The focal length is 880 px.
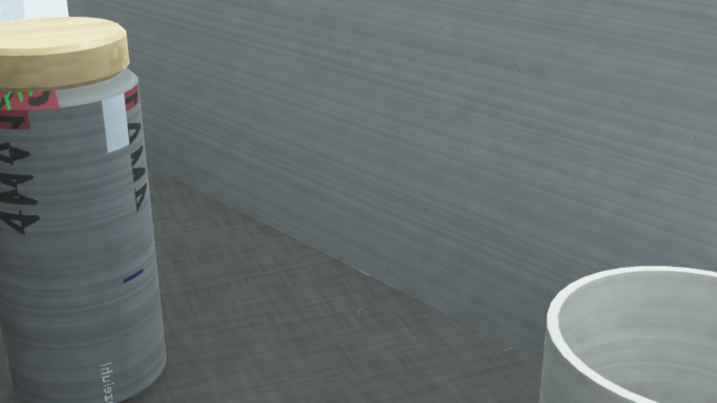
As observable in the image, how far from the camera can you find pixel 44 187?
1.014 ft

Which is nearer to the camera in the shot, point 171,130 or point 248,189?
point 248,189

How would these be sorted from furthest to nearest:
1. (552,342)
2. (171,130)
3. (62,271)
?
(171,130), (62,271), (552,342)

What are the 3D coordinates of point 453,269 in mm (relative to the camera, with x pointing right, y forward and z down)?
(44, 414, 32)

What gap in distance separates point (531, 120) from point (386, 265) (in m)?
0.127

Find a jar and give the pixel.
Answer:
[75, 216]

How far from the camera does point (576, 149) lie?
34.4 centimetres

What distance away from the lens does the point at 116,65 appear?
12.40 inches

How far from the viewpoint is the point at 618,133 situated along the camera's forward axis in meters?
0.328

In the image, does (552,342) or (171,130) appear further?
(171,130)

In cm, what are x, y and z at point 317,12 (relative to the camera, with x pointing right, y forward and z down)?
(-2.0, 43.8, -9.4)

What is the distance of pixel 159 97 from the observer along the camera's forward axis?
578 millimetres

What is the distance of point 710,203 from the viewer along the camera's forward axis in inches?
12.14

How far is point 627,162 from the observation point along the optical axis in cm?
32.9

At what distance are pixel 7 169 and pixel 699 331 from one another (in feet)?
0.787

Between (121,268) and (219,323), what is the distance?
0.094m

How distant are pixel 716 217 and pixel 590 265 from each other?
0.059 m

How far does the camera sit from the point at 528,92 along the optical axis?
0.354 meters
